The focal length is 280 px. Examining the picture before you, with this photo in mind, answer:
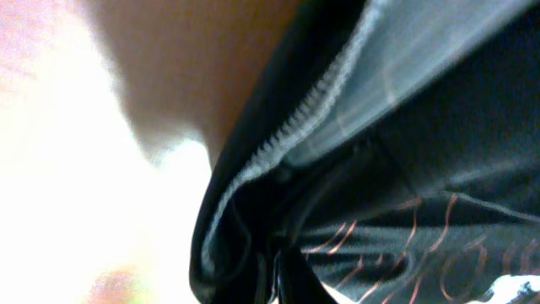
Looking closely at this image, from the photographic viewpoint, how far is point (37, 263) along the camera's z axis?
0.334ft

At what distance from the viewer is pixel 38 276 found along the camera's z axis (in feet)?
0.351

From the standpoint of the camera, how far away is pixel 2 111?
6.5 cm

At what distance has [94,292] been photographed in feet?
0.387

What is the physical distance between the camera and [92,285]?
4.49 inches

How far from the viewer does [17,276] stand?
10.6 cm

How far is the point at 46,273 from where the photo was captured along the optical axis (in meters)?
0.106

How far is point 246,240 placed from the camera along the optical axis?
0.318 feet
